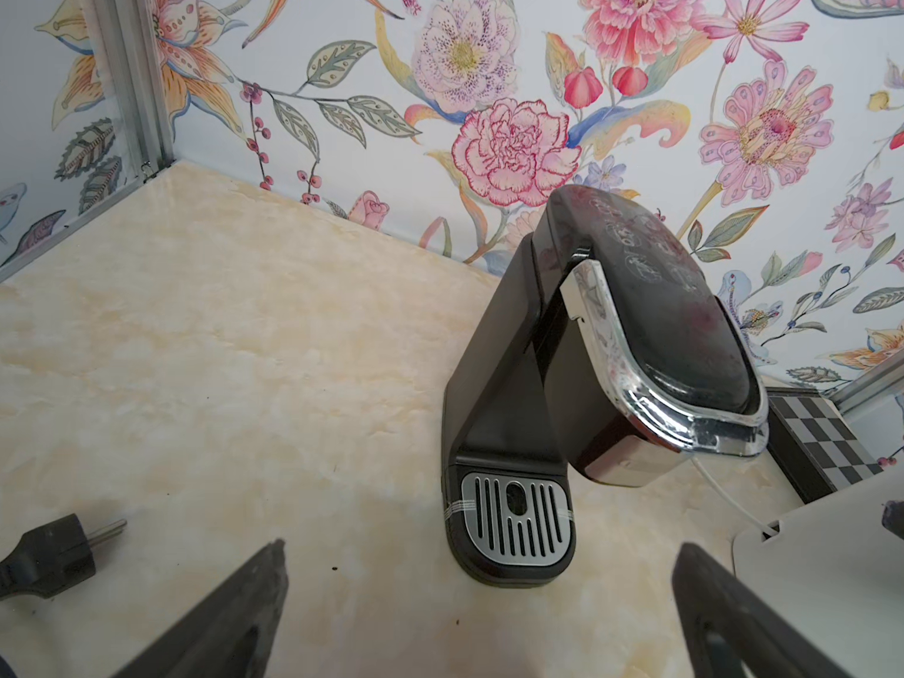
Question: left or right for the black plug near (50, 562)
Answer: I'd say left.

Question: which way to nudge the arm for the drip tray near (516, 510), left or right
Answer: Looks like right.

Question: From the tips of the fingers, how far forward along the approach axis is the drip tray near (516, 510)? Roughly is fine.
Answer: Roughly 7 inches ahead of the tips.

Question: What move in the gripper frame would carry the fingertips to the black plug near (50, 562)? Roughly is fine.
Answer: It's 9 inches to the left, 4 inches down and 3 inches forward in the gripper's frame.

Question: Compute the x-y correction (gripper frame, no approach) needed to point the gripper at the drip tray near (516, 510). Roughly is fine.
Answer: The alignment correction needed for the drip tray near (516, 510) in the gripper's frame is 1 inch to the right and 7 inches down.

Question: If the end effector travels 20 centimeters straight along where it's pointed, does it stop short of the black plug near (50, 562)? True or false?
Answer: false

